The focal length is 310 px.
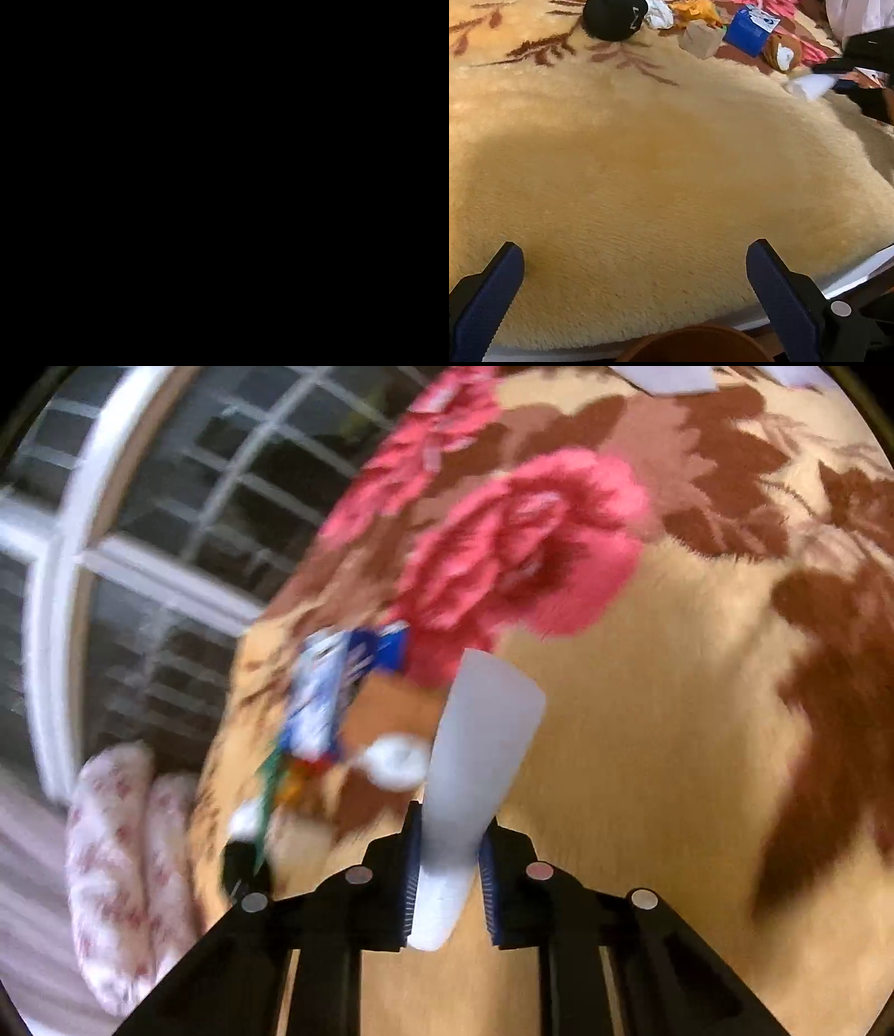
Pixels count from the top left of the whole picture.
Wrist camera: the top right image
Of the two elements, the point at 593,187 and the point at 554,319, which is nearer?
the point at 554,319

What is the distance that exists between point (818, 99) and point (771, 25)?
0.127 metres

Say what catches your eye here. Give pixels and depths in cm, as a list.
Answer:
- small cardboard box (701, 39): 31.9 cm
- black cap (615, 15): 26.8 cm

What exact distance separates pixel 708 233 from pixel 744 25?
0.324 meters

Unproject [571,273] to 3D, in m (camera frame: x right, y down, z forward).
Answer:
(-0.040, 0.038, 0.117)

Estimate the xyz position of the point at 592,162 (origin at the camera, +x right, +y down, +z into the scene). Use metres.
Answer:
(-0.040, -0.009, 0.151)

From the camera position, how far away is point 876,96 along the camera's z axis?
30.1 centimetres

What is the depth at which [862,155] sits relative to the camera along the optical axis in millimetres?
248

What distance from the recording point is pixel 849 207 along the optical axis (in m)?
0.197

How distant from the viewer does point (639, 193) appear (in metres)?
0.148

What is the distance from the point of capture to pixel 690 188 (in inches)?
6.31

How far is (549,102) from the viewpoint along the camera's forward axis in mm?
173

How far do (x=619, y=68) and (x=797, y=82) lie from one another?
208mm

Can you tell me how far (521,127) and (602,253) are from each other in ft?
0.273

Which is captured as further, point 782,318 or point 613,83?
point 613,83

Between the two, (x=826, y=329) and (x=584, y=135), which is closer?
(x=826, y=329)

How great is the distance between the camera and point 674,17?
14.36 inches

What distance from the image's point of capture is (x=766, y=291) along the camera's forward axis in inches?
3.90
